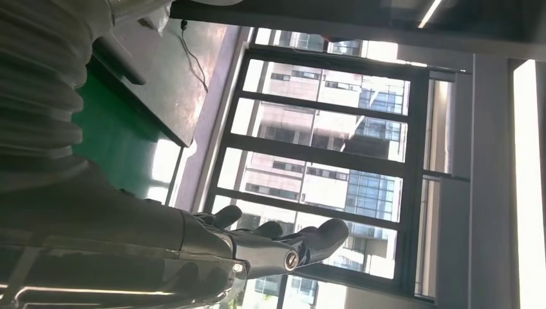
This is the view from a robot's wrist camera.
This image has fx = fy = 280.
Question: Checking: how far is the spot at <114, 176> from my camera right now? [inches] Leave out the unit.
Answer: 24.5

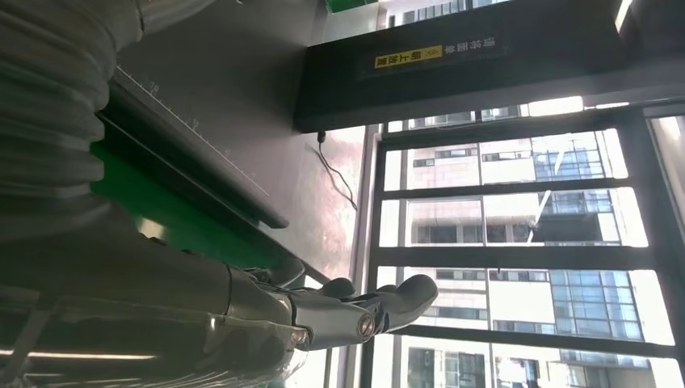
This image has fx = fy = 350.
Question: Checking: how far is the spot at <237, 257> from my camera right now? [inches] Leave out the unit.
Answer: 21.0

